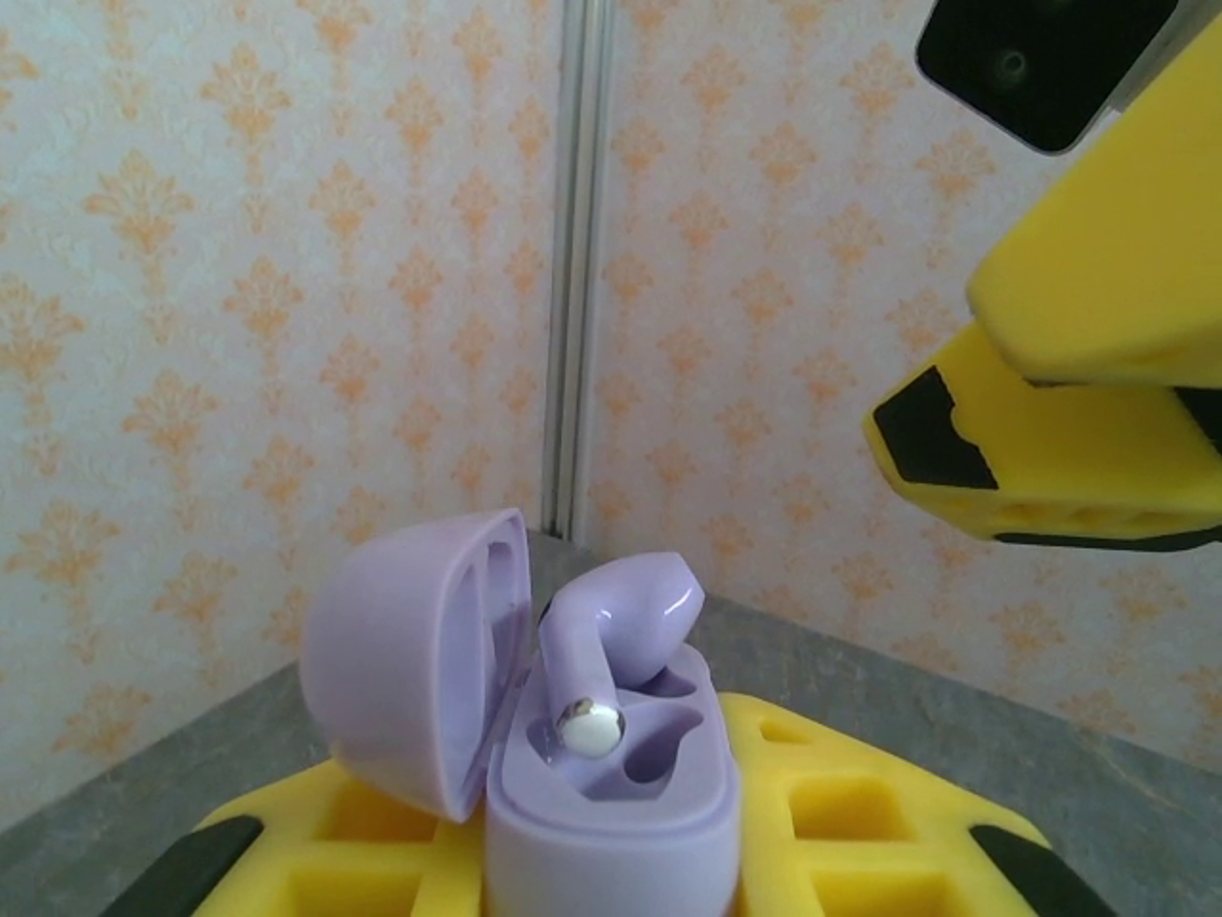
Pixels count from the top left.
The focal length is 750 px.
Horizontally in the photo, is the path from the purple earbud at [613, 629] to the pale purple charging case at [422, 673] to the right or to the left?
left
Is the pale purple charging case at [422, 673] farther from the camera or closer to it than the purple earbud at [613, 629]?
closer
